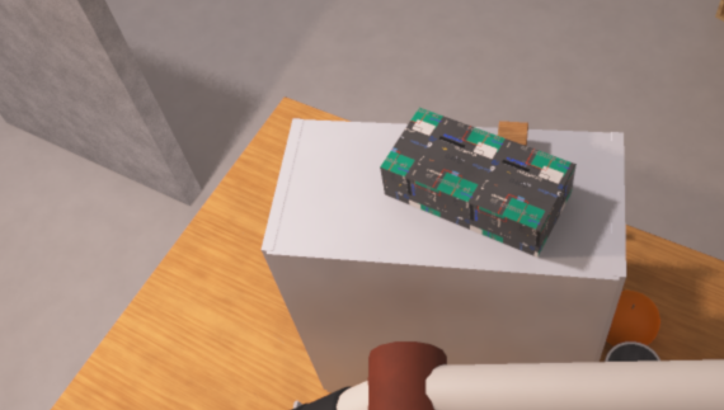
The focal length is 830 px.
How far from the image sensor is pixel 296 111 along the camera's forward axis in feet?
4.838

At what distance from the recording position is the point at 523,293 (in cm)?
83.4

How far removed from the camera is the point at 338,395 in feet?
2.780

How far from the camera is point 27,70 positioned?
1.977m

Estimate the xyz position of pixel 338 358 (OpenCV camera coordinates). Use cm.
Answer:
(-3.0, 19.9, 106.3)

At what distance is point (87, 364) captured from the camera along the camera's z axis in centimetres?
125.0

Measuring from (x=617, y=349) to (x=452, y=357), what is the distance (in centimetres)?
24.4

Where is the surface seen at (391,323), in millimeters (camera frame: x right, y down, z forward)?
(34, 135, 943)

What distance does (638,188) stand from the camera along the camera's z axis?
6.645 ft

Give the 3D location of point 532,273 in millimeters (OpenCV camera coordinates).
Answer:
(165, 66, 796)

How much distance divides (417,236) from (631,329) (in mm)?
431

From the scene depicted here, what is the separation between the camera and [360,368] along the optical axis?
3.550 feet

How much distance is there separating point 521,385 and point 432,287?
145 millimetres

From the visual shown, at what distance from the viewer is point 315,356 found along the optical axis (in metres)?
1.067

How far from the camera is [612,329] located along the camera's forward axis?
1118mm
